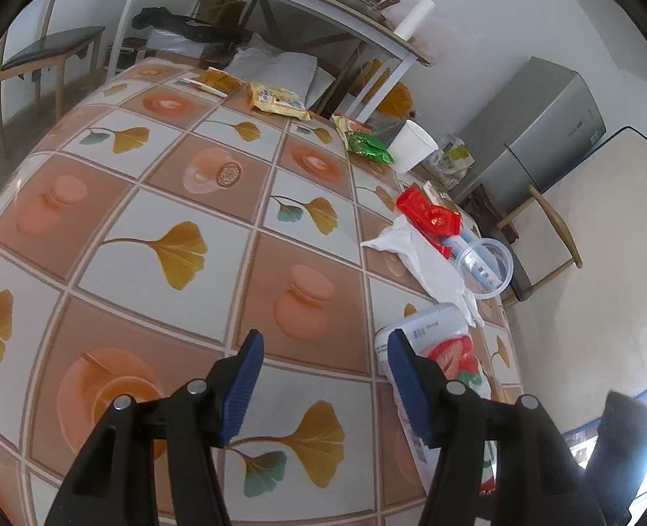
Check whether the distance from the camera to pixel [358, 355] exceeds 7.5 centimetres.
Yep.
Compare pixel [456, 225] with pixel [427, 106]: which one is closer to the camera?
pixel [456, 225]
Now determine: pixel [453, 221] or pixel [446, 138], which is farther from the camera?
pixel [446, 138]
